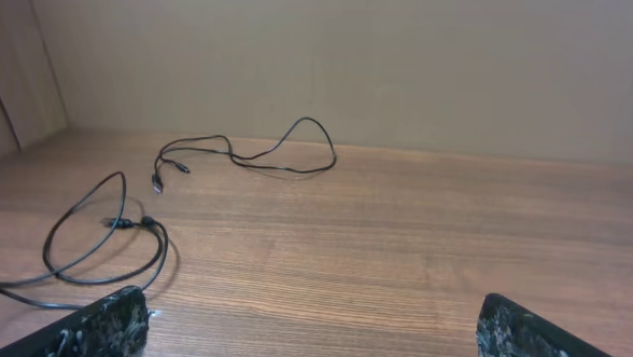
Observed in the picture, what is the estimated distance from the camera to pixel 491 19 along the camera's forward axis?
51.0 centimetres

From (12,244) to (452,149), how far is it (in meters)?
0.624

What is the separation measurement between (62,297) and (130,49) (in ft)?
1.452

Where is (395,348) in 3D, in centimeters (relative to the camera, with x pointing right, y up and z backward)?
(6.3, -13.5, -27.4)

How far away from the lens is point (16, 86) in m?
0.560

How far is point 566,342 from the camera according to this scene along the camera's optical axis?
6.6 centimetres

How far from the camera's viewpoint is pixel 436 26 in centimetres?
52.3

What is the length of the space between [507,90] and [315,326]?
482 mm

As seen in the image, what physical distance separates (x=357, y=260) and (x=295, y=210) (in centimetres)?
11.2

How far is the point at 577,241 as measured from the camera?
402 mm

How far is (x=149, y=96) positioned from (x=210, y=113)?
0.377 ft

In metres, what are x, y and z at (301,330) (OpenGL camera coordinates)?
(-0.012, -0.125, -0.286)

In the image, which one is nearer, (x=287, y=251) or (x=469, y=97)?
(x=287, y=251)

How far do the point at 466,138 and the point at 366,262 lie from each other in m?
0.352

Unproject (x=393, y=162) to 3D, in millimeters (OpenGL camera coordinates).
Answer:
(125, 26, -569)

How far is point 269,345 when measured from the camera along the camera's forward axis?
10.75 inches

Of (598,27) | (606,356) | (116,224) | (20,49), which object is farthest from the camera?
(20,49)

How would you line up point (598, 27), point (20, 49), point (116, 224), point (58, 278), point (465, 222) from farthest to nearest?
point (20, 49) > point (598, 27) > point (465, 222) > point (116, 224) > point (58, 278)

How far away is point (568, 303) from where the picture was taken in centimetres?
31.9

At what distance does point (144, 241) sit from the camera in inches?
14.91

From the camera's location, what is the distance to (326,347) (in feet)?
0.895

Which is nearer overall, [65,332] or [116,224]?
[65,332]
